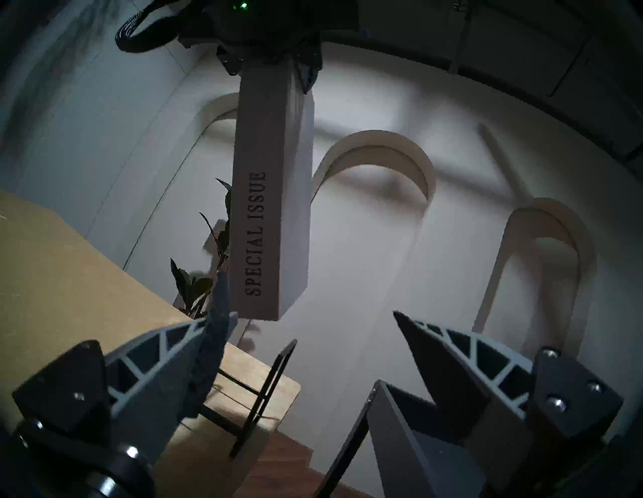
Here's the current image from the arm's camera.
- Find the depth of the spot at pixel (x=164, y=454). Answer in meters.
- 0.206 meters.
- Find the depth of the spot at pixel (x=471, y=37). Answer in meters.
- 1.549 meters.
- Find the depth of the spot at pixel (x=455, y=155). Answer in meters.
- 1.589 meters.
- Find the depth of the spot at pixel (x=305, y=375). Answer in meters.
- 1.575 meters.
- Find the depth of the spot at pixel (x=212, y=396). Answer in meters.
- 0.356 meters.
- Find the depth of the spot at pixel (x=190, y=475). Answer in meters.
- 0.197 meters.
